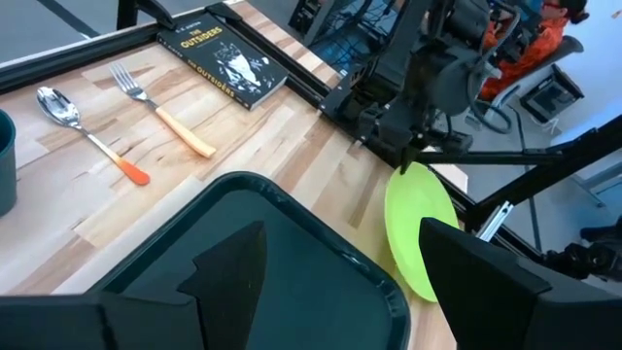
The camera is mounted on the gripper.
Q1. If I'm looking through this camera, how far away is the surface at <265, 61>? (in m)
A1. approximately 0.657 meters

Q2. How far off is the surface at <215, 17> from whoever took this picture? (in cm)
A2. approximately 66.0 centimeters

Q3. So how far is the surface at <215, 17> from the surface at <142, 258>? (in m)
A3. approximately 0.532 meters

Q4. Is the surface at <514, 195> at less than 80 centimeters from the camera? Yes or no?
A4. yes

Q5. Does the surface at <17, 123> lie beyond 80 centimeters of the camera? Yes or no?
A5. no

